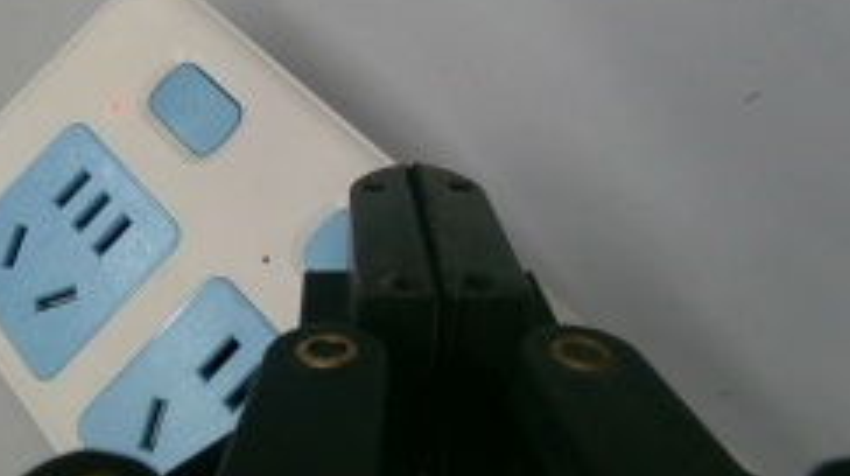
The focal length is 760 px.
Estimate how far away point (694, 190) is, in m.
0.13
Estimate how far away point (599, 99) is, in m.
0.14
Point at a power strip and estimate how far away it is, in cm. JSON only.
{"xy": [134, 215], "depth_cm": 12.9}
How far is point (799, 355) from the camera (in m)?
0.12
